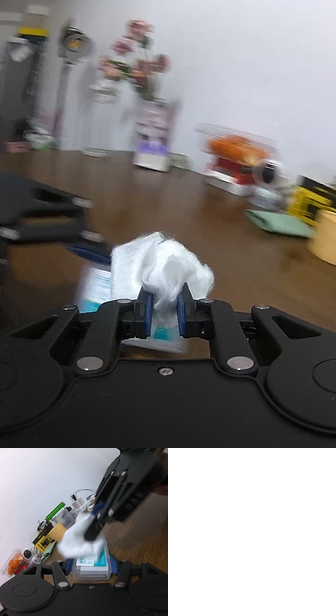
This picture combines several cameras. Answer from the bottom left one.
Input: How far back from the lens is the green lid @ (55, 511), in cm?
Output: 59.2 cm
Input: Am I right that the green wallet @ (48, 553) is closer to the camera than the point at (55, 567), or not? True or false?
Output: false
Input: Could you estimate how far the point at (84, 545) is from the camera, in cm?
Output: 14.0 cm
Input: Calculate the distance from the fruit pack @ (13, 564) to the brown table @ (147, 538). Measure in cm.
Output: 70.0 cm
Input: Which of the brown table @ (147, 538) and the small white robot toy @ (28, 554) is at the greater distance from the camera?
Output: the small white robot toy
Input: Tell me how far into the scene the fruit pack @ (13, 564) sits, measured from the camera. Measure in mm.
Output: 480 mm
